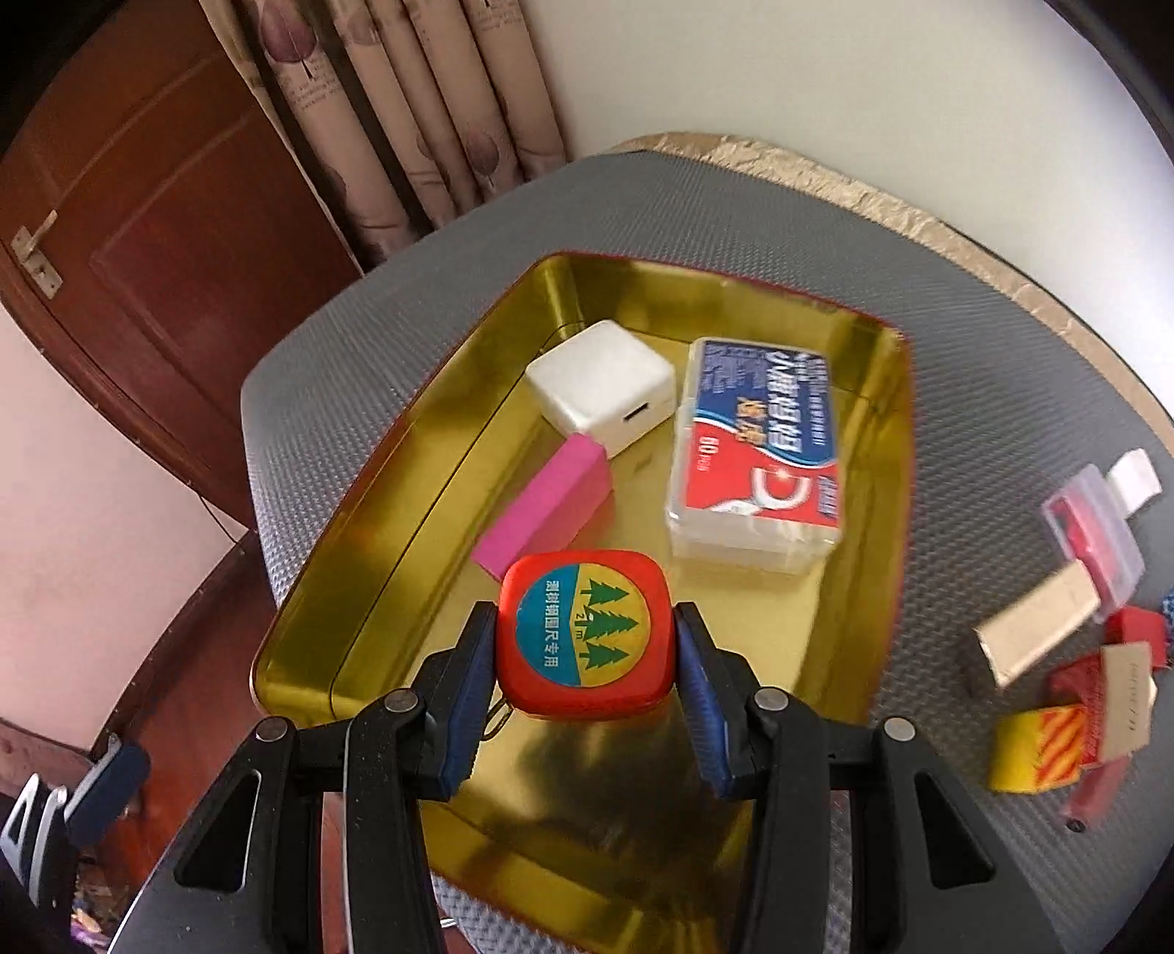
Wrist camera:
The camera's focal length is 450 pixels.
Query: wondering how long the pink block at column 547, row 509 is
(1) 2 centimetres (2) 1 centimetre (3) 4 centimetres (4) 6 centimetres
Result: 4
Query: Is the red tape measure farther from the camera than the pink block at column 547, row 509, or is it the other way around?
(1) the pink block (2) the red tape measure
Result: 1
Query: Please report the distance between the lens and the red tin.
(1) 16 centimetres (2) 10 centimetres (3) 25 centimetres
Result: 1
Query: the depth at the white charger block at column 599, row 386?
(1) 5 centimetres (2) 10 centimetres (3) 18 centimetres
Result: 3
